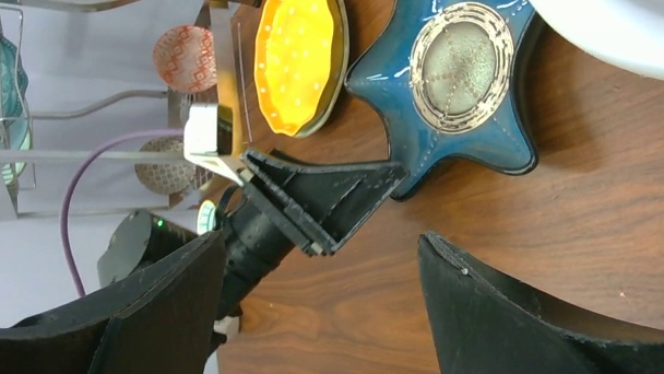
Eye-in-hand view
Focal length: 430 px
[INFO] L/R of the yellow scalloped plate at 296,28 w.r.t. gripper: Left.
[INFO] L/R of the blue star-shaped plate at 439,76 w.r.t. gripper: Right.
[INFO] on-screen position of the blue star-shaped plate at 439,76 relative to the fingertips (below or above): Above.
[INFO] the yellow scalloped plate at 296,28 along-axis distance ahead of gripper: 0.41 m.
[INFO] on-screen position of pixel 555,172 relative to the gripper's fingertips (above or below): Above.
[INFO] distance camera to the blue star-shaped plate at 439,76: 0.37 m.
